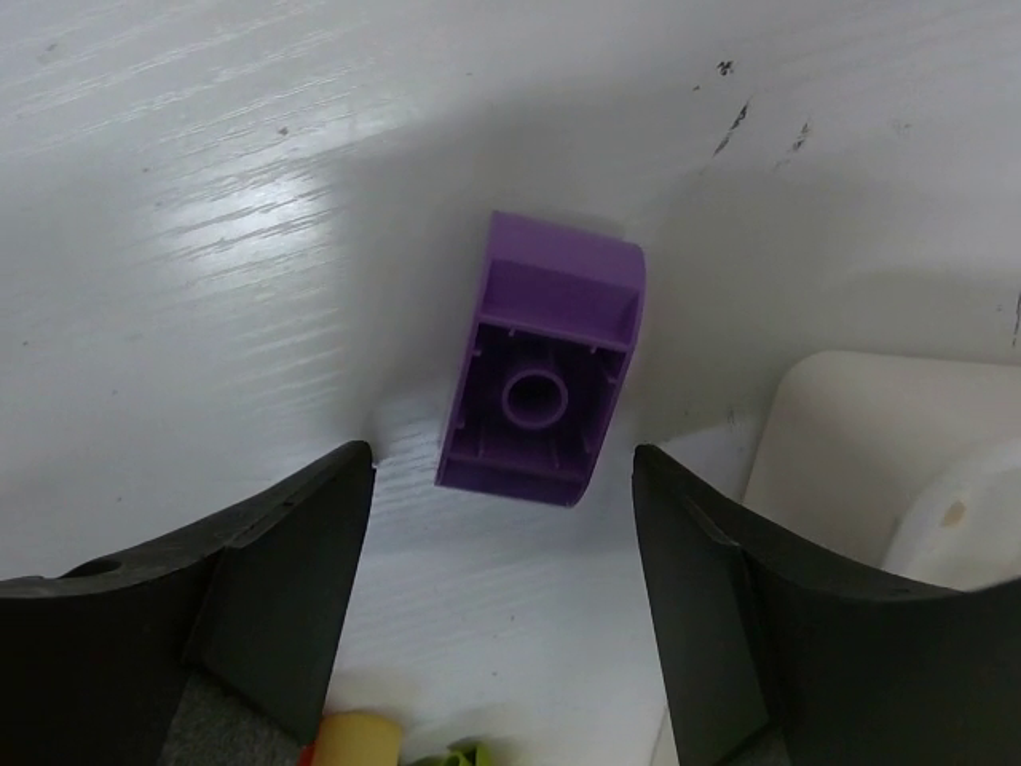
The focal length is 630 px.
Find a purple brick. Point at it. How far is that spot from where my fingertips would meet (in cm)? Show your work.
Where the fingertips would meet: pixel (499, 459), depth: about 14.9 cm
Purple brick: pixel (562, 296), depth: about 11.8 cm
Forward = object depth - fingertip depth = 11.8 - 14.9 = -3.1 cm
Right of the fingertips: about 1.3 cm
Down from the fingertips: about -3.5 cm
Distance = sqrt(forward^2 + right^2 + down^2) = sqrt((-3.1)^2 + 1.3^2 + (-3.5)^2) = 4.9 cm
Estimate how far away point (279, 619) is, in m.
0.095
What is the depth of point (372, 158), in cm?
12.4
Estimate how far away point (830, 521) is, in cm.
11.0
